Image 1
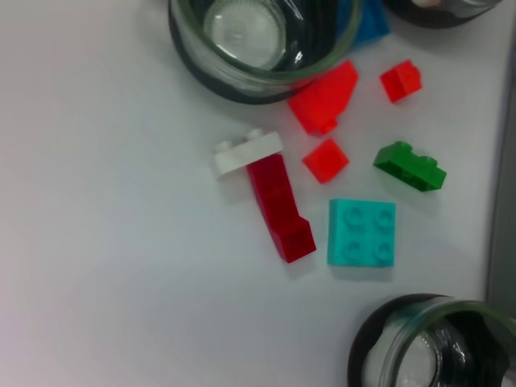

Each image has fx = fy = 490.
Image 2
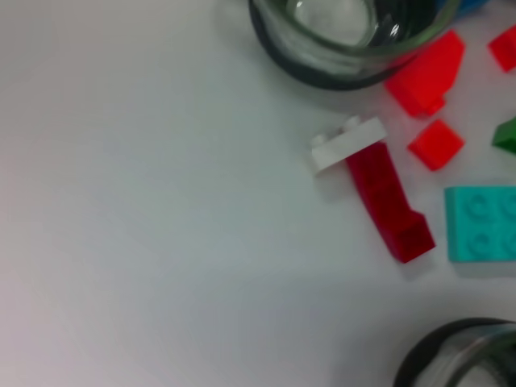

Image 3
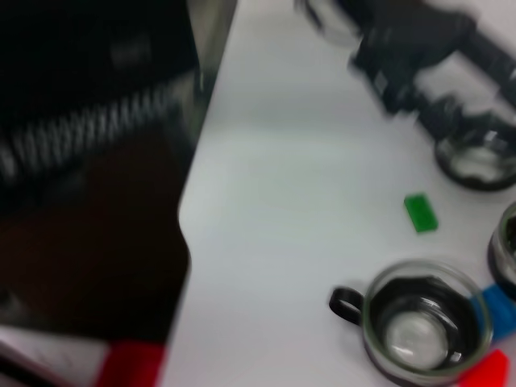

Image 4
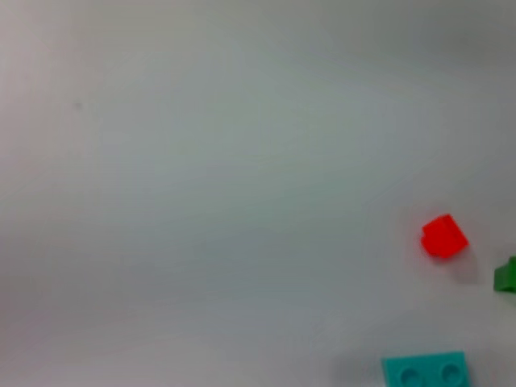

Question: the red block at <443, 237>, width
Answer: The estimated width of the red block at <443, 237> is 1.7 centimeters.

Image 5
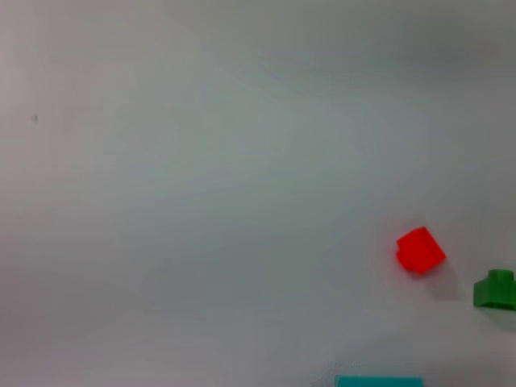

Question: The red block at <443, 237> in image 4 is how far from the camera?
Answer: The red block at <443, 237> in image 4 is at a depth of 20.7 centimeters.

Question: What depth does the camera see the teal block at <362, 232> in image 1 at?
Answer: Looking through the camera, the teal block at <362, 232> in image 1 is about 24.0 centimeters away.

